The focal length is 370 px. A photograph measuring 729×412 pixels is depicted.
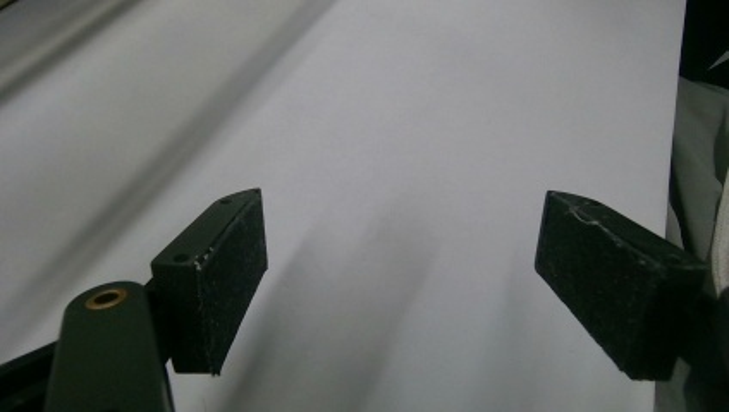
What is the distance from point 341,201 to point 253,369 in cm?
6.5

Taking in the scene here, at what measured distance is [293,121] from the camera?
15.8 cm

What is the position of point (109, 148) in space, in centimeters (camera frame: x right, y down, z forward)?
(-9.5, -2.1, 13.8)

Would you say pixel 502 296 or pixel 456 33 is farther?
pixel 456 33

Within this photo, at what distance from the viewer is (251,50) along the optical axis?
17.1 centimetres

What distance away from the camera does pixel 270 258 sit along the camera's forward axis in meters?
0.130

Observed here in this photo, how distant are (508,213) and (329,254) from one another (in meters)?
0.077

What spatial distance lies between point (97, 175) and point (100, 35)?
0.072 metres

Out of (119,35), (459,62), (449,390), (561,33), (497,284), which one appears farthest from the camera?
(561,33)

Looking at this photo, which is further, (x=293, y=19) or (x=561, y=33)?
(x=561, y=33)

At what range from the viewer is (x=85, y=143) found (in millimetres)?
137

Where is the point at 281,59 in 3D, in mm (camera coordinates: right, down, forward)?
(-38, -68, 171)

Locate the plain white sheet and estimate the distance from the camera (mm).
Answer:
[413, 129], 166 mm

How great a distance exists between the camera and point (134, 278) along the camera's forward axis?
0.119 metres

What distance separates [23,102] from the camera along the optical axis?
0.140 meters

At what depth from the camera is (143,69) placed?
0.157m

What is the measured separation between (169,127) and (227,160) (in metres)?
0.028

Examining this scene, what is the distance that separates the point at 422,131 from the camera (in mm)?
167
